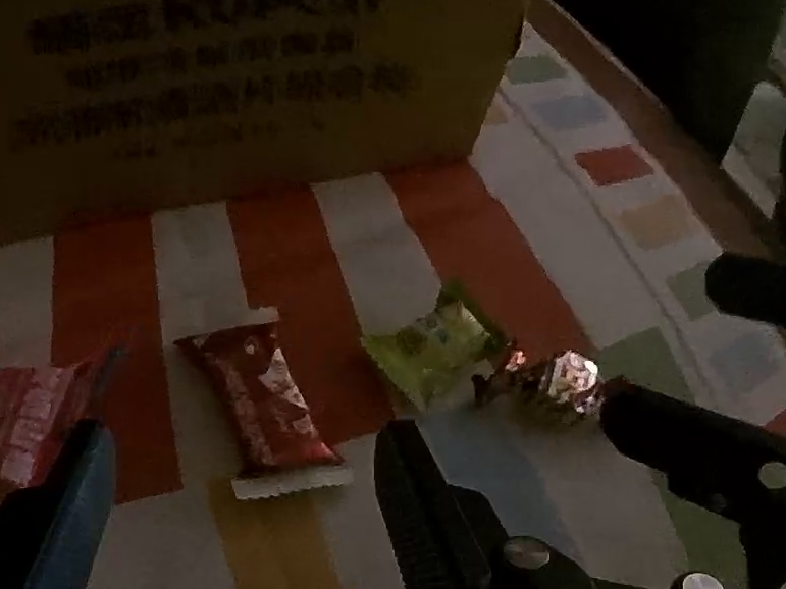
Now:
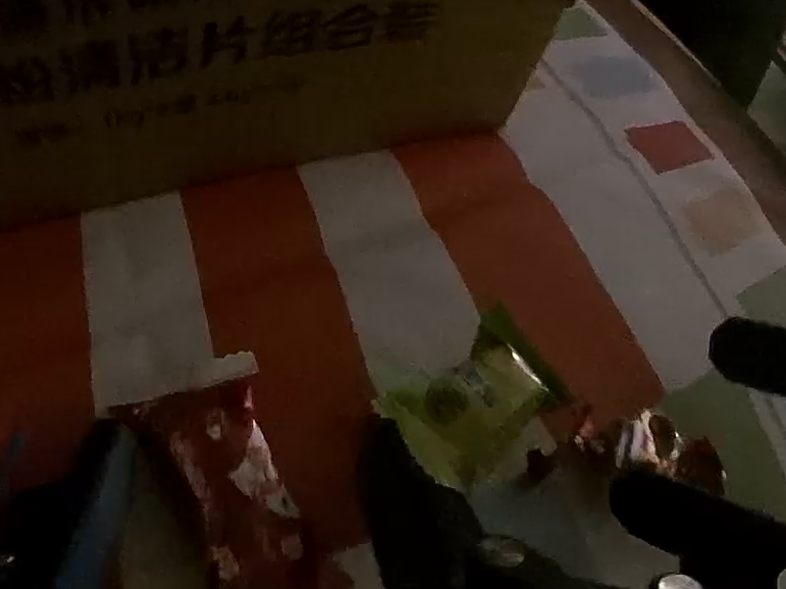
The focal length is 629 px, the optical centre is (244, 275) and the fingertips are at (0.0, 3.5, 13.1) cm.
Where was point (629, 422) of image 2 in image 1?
[554, 359]
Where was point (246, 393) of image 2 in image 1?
[272, 330]
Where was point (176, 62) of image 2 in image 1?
[227, 103]
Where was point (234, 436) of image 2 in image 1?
[263, 354]
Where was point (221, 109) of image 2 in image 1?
[258, 137]
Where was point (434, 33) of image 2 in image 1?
[406, 87]
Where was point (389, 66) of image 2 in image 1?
[378, 112]
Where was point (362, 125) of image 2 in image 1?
[359, 154]
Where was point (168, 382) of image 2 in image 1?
[216, 325]
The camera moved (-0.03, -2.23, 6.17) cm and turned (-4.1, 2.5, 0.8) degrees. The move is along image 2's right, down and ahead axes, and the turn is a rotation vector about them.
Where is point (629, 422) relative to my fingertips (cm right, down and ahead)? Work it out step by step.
Same point in image 1: (554, 359)
Lens distortion: too large to triangulate
Estimated depth ≈ 12.4 cm
Right of the camera ≈ 9.0 cm
Down from the camera ≈ 3.4 cm
Offset = (right, down, depth) - fingertips = (9.0, 3.4, 12.4) - (0.0, 3.5, 13.1) = (9.0, -0.1, -0.7) cm
If I closed now, would that point be between the fingertips? no
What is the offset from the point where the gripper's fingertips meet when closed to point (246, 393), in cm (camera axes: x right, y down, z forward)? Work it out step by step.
Same point in image 1: (272, 330)
Lens distortion: small
Without the rotation = (272, 330) rotated by (4.1, -2.5, -0.8) degrees = (245, 285)
Parallax in y = 285 - 393 = -108 px
Pixels from centre = 285 - 275 = 10 px
Depth = (focal length · move down - pixels from centre · move ahead) / parallax = (629 · (-2.23) - 10 · 6.17) / (-108) = (-1402.67 - 61.7) / (-108) = -1464.37 / (-108) = 13.6 cm
Right of the camera = (x - centre x) · depth / focal length = (246 - 244) · 13.6 / 629 = 0.0 cm
Down from the camera = (y - centre y) · depth / focal length = (393 - 275) · 13.6 / 629 = 2.6 cm
Offset = (right, down, depth) - fingertips = (0.0, 2.6, 13.6) - (0.0, 3.5, 13.1) = (0.0, -0.9, 0.5) cm
If I closed now, would that point be between the fingertips? maybe
